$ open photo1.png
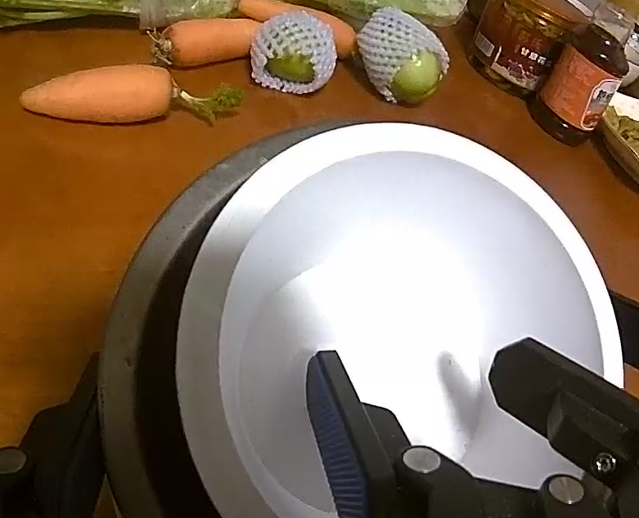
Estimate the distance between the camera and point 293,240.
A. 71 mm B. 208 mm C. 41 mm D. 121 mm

D. 121 mm

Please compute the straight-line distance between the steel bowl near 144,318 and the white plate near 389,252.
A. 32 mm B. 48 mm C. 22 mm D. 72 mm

D. 72 mm

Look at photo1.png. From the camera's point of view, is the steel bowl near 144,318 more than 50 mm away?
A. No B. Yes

B. Yes

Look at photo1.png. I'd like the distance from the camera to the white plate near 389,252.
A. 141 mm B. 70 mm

A. 141 mm

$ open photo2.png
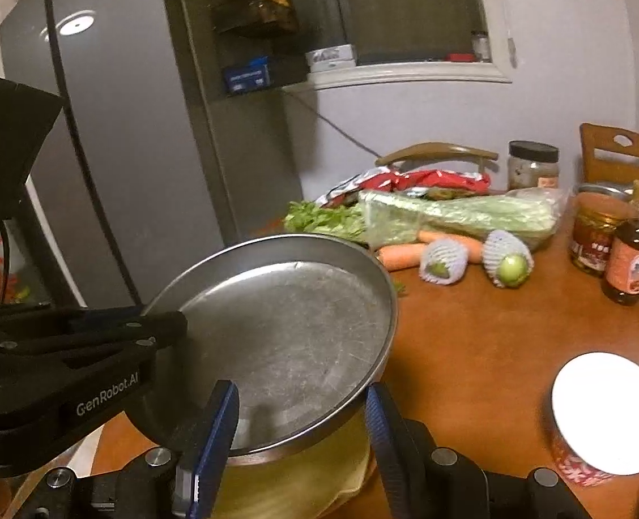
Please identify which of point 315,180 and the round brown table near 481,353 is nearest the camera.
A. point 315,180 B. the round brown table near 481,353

B. the round brown table near 481,353

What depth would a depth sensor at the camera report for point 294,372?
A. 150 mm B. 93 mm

A. 150 mm

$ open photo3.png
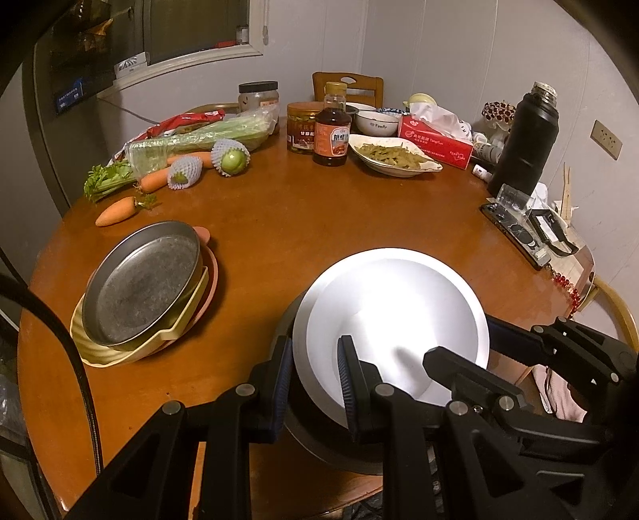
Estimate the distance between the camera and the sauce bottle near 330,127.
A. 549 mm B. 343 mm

B. 343 mm

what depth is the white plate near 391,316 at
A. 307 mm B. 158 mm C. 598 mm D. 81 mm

B. 158 mm

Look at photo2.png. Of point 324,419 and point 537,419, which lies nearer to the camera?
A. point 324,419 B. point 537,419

A. point 324,419

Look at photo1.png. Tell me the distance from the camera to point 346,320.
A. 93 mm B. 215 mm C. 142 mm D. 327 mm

C. 142 mm

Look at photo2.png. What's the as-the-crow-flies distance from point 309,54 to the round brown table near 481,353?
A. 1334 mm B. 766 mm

A. 1334 mm

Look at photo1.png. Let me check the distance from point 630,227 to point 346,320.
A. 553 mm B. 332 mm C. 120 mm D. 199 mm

B. 332 mm

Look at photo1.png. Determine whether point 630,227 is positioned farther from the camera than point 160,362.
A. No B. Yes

B. Yes

